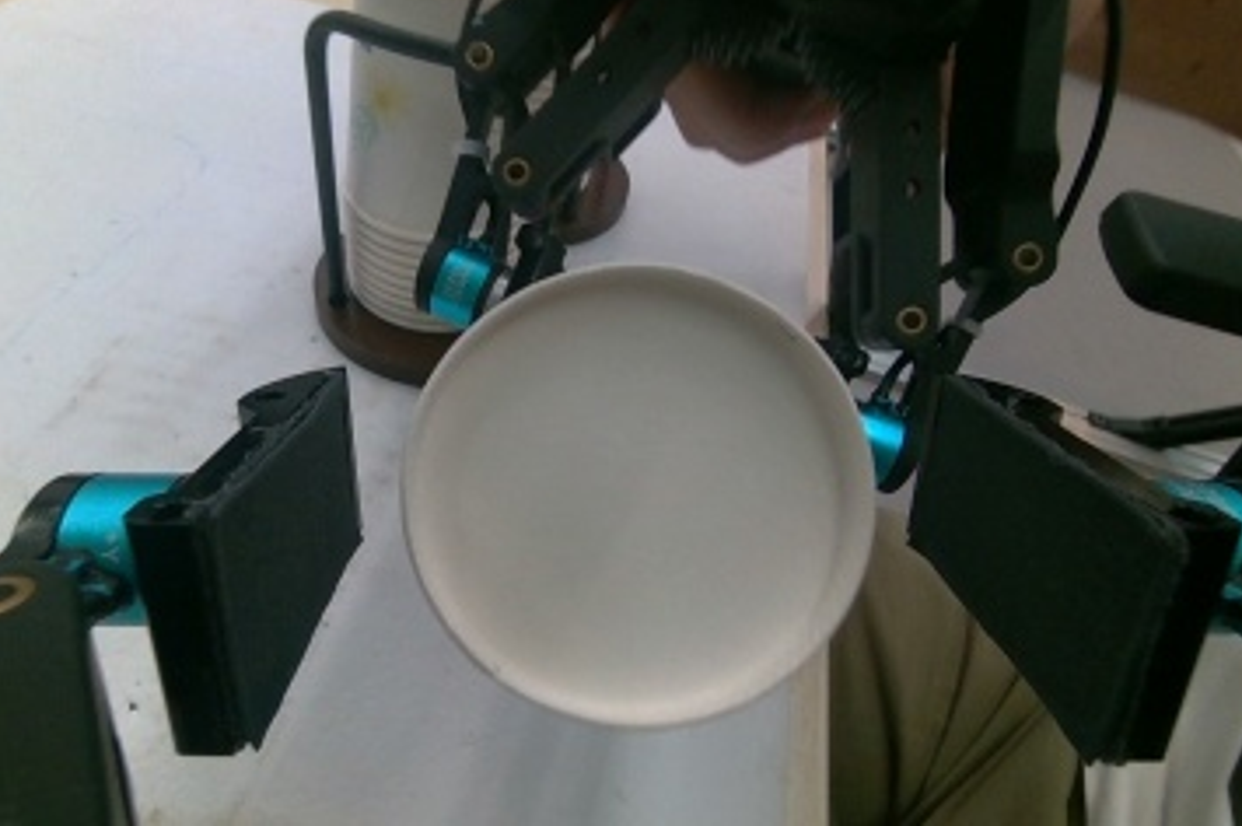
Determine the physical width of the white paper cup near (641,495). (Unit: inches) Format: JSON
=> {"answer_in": 3}
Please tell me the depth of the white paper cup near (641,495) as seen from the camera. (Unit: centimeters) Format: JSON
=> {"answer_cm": 12}
